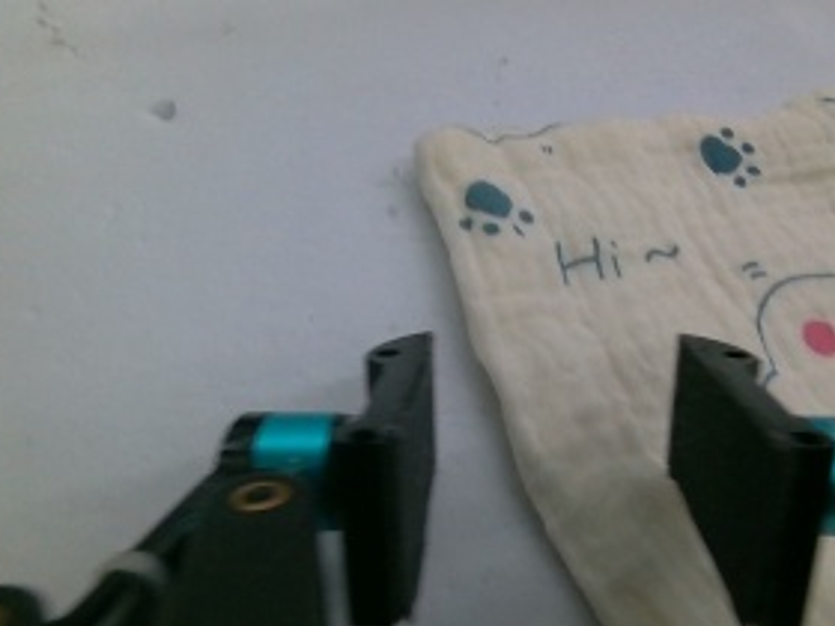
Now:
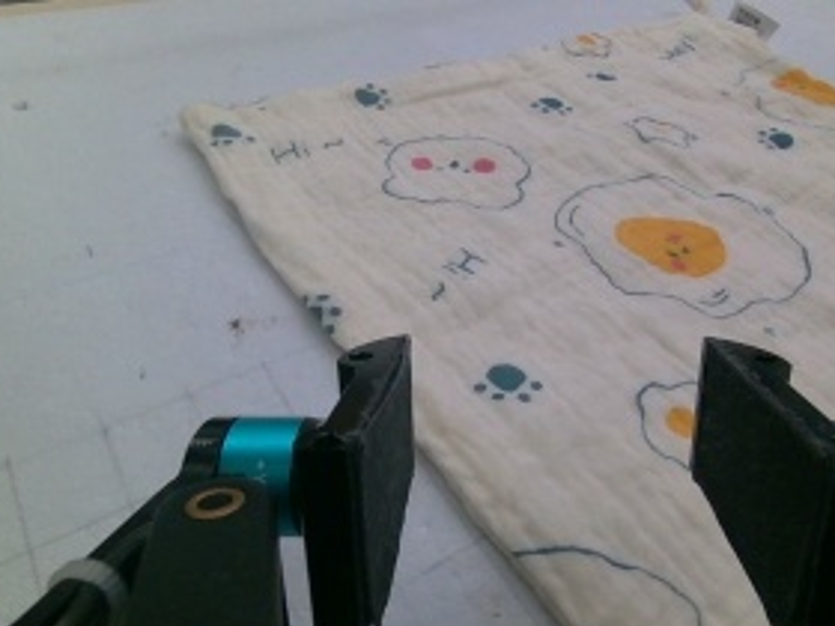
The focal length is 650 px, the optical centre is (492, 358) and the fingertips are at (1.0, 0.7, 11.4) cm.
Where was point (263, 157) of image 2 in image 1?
[544, 266]
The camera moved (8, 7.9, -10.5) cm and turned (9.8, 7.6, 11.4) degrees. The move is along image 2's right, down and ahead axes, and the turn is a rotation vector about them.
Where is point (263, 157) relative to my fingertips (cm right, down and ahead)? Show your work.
Match in image 1: (544, 266)
Lens distortion: small
Without the rotation = (544, 266) rotated by (-9.8, -7.6, -11.4) degrees = (450, 377)
Shift in y = 377 − 157 = 220 px
Pixels from centre = 377 − 358 = 19 px
Depth = (focal length × move down − pixels from centre × move ahead) ÷ shift = (650 × 7.9 − 19 × (-10.5)) ÷ 220 = (5135 − (-199.5)) ÷ 220 = 5334.5 ÷ 220 = 24.2 cm
Right of the camera = (x − centre x) × depth ÷ focal length = (263 − 492) × 24.2 ÷ 650 = -8.5 cm
Down from the camera = (y − centre y) × depth ÷ focal length = (157 − 358) × 24.2 ÷ 650 = -7.5 cm
Offset = (right, down, depth) − fingertips = (-8.5, -7.5, 24.2) − (1.0, 0.7, 11.4) = (-9.5, -8.2, 12.8) cm
Between the fingers? no
